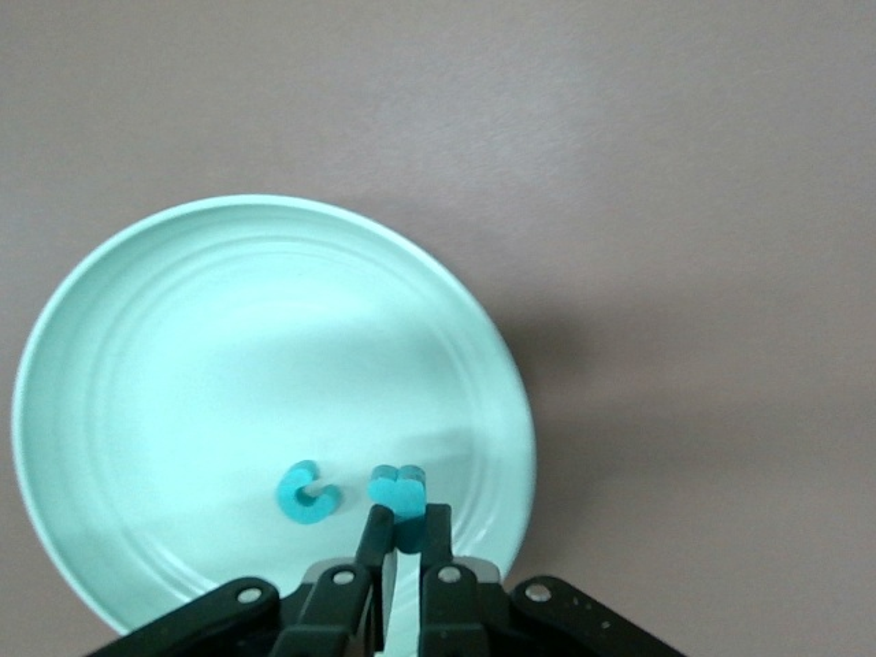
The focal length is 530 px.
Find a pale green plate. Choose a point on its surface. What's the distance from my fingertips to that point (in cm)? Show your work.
Where the fingertips would meet: at (408, 535), depth: about 16.4 cm
Pale green plate: at (244, 336), depth: about 21.2 cm
Ahead = object depth - fingertip depth = 21.2 - 16.4 = 4.8 cm
Right of the fingertips: about -6.9 cm
Down from the fingertips: about -6.2 cm
Total distance = sqrt(ahead^2 + right^2 + down^2) = sqrt(4.8^2 + (-6.9)^2 + (-6.2)^2) = 10.4 cm
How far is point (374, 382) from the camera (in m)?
0.213
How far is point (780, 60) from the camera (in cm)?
19.1
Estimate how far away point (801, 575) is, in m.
0.224
